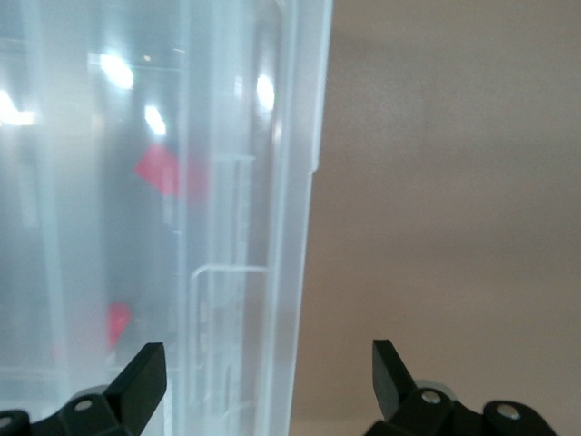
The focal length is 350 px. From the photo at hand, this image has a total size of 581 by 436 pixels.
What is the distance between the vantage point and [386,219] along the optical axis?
36.5cm

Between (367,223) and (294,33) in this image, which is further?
(367,223)

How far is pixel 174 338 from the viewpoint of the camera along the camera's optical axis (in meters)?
0.369

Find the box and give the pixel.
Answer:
[182,227]

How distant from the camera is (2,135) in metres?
0.308

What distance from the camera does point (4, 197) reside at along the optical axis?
32.2 centimetres

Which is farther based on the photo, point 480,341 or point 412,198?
point 480,341

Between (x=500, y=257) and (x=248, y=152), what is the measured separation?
0.298 meters

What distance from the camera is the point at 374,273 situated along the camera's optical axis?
37.9cm

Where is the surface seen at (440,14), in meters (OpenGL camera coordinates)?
(0.137, 0.190, -0.322)

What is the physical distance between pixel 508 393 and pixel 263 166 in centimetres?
41.4

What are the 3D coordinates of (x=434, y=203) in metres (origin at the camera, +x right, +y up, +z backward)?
(0.148, 0.016, -0.366)

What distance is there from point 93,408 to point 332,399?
0.364 meters

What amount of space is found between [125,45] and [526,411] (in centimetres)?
35.7

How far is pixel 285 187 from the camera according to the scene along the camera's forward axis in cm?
34.5

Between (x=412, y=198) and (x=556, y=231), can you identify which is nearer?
(x=412, y=198)

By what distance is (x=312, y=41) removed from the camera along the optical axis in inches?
12.48

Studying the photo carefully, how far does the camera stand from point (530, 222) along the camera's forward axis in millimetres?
381
